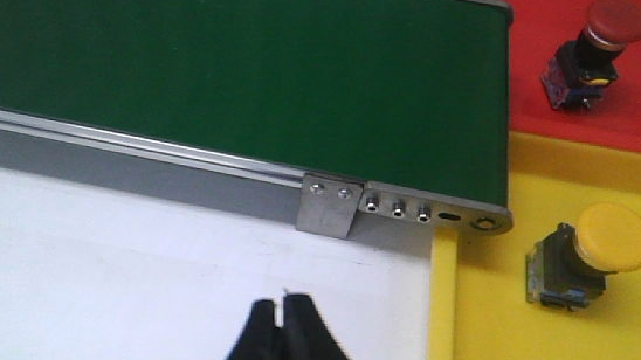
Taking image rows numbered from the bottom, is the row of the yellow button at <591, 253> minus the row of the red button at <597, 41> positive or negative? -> negative
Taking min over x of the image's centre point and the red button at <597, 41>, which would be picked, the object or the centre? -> the centre
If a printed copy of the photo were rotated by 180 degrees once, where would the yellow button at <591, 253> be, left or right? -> left
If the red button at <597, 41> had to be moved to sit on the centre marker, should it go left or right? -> left
